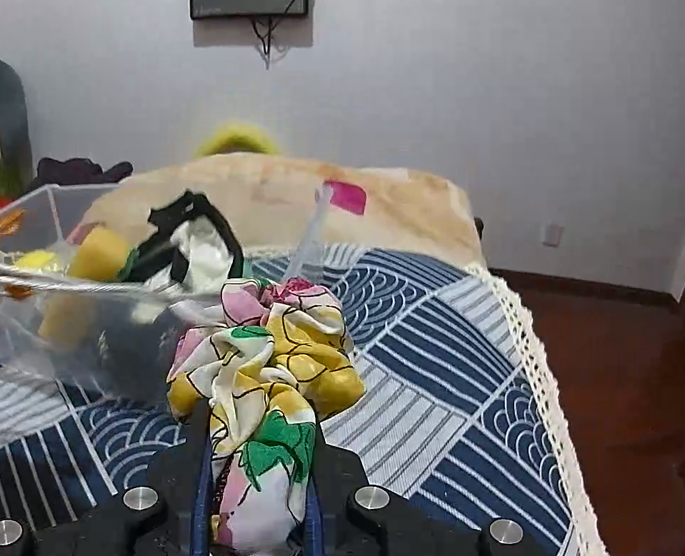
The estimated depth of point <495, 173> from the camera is 63 in.
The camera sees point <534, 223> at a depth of 66 in.
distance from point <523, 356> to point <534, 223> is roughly 63 in
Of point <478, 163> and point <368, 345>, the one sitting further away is point <478, 163>.
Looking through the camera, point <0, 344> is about 8 in away.
